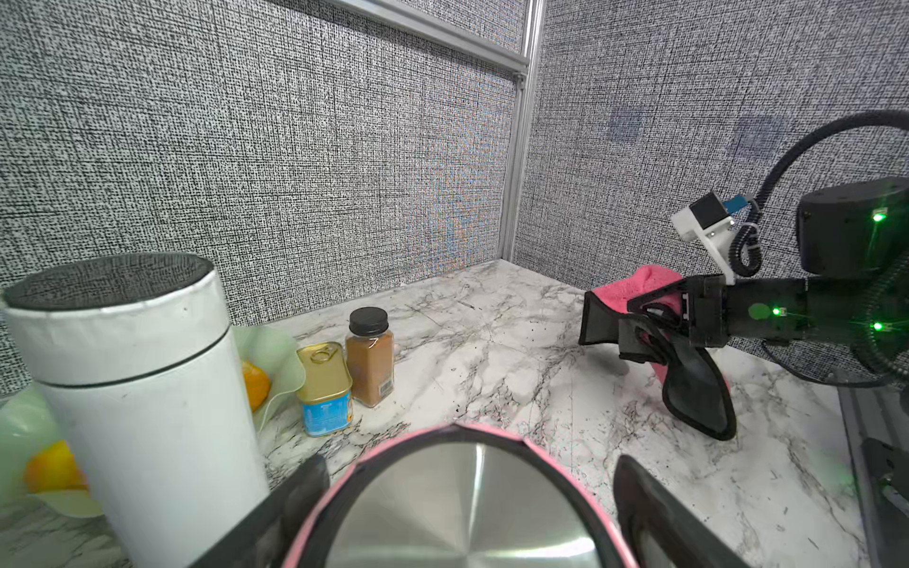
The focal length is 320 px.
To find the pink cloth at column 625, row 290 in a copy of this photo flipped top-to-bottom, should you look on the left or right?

right

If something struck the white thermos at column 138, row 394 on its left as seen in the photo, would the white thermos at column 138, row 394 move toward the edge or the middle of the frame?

the middle

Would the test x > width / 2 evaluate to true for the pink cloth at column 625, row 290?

yes

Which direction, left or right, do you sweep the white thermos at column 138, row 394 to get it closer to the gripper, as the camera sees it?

right

